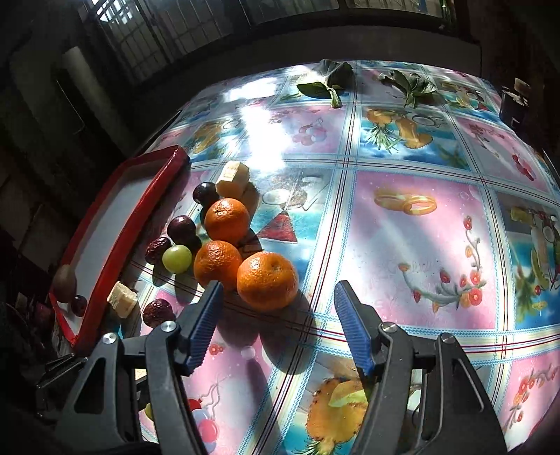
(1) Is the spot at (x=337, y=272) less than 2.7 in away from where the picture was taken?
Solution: no
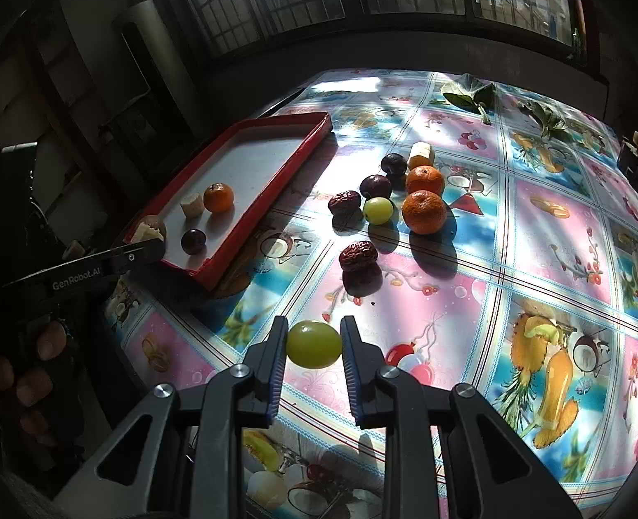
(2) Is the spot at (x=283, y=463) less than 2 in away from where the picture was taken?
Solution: no
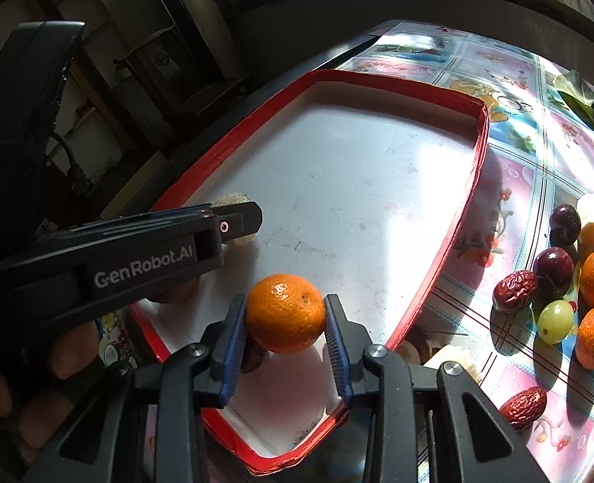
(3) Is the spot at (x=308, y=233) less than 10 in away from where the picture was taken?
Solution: yes
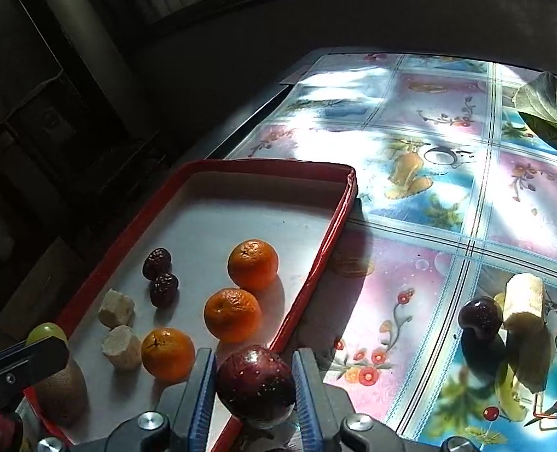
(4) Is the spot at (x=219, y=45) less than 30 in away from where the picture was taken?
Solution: no
